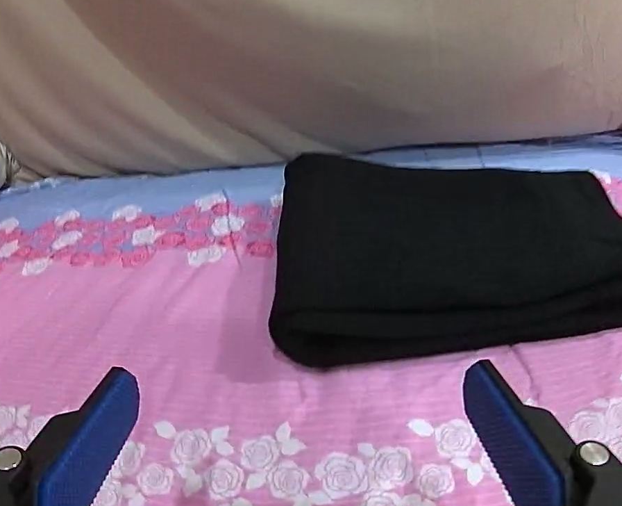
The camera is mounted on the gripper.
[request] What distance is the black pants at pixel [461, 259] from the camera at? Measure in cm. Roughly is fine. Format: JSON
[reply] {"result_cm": 30}
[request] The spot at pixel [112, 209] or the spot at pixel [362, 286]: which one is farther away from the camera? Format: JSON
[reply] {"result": "spot at pixel [112, 209]"}
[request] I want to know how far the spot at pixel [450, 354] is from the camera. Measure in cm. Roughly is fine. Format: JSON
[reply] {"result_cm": 27}
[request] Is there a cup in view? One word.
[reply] No
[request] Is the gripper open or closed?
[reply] The gripper is open.
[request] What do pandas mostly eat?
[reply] Pandas mostly eat bamboo.
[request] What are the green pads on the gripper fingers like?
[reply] The pads are blue, not green.
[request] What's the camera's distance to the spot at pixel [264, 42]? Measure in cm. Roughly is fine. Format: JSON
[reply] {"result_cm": 39}
